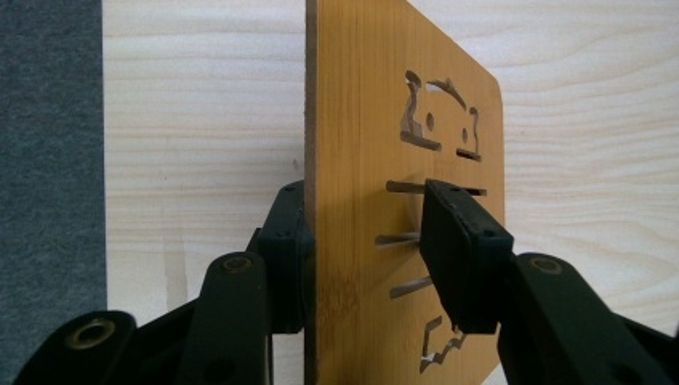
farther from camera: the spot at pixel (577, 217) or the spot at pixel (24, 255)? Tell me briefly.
Looks like the spot at pixel (24, 255).
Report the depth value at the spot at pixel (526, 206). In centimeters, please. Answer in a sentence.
The spot at pixel (526, 206) sits about 18.5 centimetres away.
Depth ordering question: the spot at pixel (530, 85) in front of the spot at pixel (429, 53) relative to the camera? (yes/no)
No.
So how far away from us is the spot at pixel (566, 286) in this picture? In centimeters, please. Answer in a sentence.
It's roughly 6.5 centimetres from the lens.
